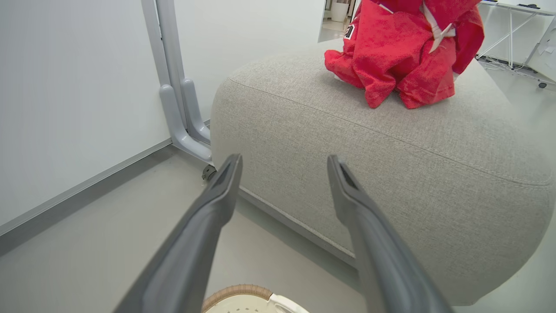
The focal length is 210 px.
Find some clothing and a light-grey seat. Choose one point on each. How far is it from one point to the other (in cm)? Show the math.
Clothing: at (404, 54), depth ≈ 25.8 cm
Light-grey seat: at (448, 165), depth ≈ 24.4 cm
Offset in the image plane ≈ 14.3 cm
Depth offset = 25.8 − 24.4 = 1.4 cm
Total distance = √(offset in the image plane² + depth offset²) = √(14.3² + 1.4²) = 14.4 cm
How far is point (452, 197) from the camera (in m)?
0.241
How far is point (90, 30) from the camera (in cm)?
38.1
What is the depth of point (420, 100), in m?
0.277
